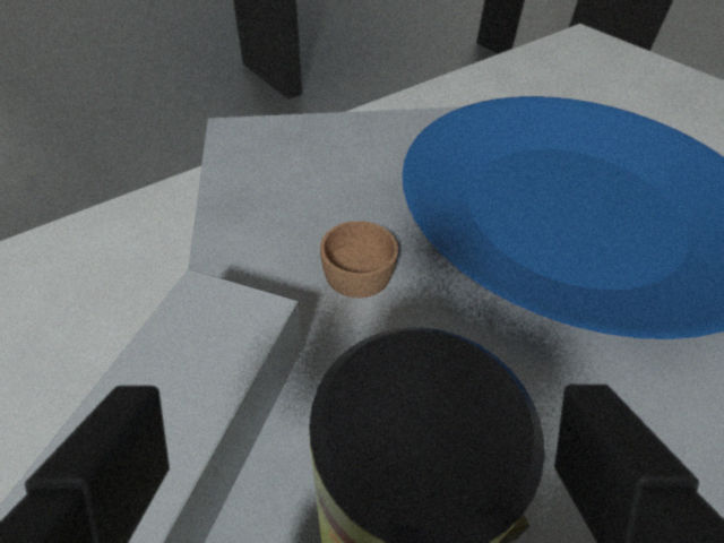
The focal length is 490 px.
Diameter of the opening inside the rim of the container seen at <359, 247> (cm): 4.5
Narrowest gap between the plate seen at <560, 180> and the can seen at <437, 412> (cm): 10.7
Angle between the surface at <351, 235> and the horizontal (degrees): 85
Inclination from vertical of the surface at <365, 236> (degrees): 6
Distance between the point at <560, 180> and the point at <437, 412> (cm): 32.8
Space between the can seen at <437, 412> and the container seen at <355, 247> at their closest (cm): 10.6
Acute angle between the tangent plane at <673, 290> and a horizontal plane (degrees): 22
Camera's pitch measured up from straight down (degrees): 42
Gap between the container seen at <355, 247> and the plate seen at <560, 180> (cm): 2.0
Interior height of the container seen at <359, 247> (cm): 1.8
